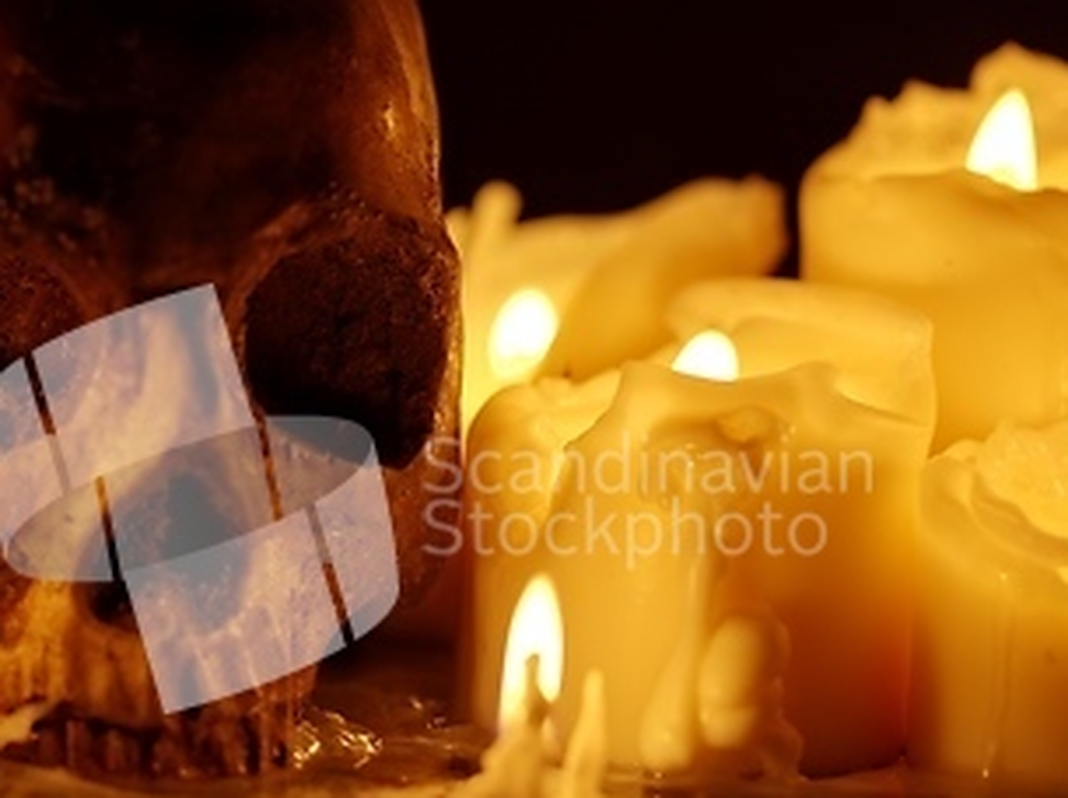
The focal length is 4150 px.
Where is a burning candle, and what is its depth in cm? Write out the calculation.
Location: (719, 530)
Opposite edges: (632, 764), (810, 288)
Apparent size = √((810 - 632)² + (764 - 288)²) = 508 px
Physical size ≈ 8.2 cm
Depth = focal length × physical size / apparent size = 4150 × 8.2 / 508 = 67.0 cm
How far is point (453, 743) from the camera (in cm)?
68.7
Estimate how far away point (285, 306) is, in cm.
67.4
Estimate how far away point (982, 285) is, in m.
0.718
